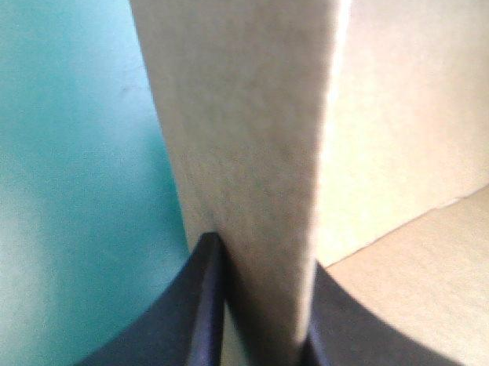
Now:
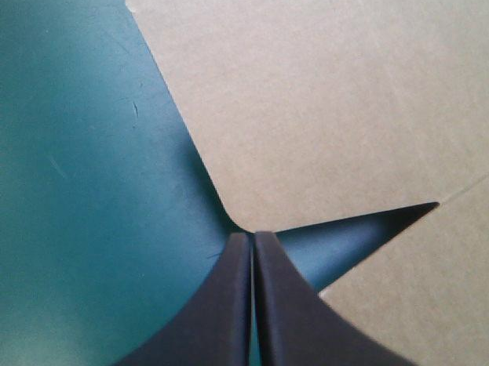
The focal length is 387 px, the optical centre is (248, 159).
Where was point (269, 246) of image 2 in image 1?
on the gripper
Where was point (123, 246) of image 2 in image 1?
out of view
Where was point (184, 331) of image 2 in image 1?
on the gripper
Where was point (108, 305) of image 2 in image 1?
out of view
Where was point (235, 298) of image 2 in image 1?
on the gripper
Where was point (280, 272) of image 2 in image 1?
on the gripper
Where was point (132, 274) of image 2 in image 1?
out of view
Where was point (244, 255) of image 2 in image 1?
on the gripper
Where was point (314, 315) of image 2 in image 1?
on the gripper
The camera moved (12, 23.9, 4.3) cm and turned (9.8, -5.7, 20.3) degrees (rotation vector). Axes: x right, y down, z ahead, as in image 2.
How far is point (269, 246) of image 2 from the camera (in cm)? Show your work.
Match in image 1: it moves with the camera, so can't triangulate
Depth by eye ≈ 10.4 cm
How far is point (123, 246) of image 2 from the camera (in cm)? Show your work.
Match in image 1: out of view, so can't triangulate
Depth by eye ≈ 22.3 cm
